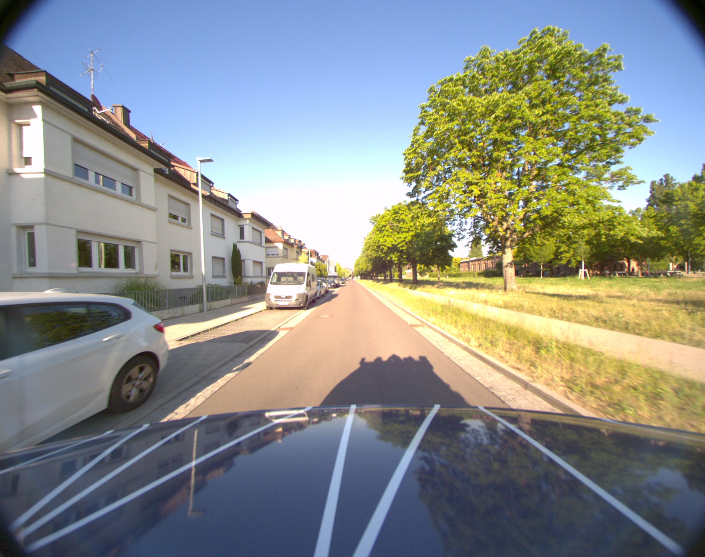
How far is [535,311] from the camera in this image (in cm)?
934

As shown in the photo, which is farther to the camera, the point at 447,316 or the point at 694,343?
the point at 447,316

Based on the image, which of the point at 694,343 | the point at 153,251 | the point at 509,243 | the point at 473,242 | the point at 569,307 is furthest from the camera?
the point at 473,242

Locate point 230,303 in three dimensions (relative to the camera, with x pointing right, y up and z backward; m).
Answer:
(-7.05, -1.28, -14.11)

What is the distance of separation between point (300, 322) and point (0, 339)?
788 centimetres

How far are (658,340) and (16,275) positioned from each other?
16827 millimetres

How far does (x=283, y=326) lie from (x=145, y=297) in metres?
5.34

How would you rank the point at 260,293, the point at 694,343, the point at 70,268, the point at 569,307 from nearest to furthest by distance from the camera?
the point at 694,343, the point at 70,268, the point at 569,307, the point at 260,293

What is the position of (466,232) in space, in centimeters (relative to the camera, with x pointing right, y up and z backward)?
(736, 316, -1615)

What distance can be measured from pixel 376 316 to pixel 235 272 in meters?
13.7

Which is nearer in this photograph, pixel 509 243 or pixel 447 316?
pixel 447 316

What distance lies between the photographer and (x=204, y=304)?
11440 mm

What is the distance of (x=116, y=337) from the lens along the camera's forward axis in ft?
9.62

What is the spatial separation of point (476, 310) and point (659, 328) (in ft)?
18.2

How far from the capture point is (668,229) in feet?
78.1

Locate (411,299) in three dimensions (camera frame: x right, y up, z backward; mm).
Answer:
(3830, -1171, -16358)

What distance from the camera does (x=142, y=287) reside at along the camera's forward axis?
9.28m

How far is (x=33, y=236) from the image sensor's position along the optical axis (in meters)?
7.25

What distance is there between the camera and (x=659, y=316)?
709 cm

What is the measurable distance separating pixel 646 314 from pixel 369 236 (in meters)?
36.9

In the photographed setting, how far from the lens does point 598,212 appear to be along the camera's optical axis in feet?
34.4

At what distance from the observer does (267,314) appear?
38.9 feet

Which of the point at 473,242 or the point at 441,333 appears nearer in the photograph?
the point at 441,333
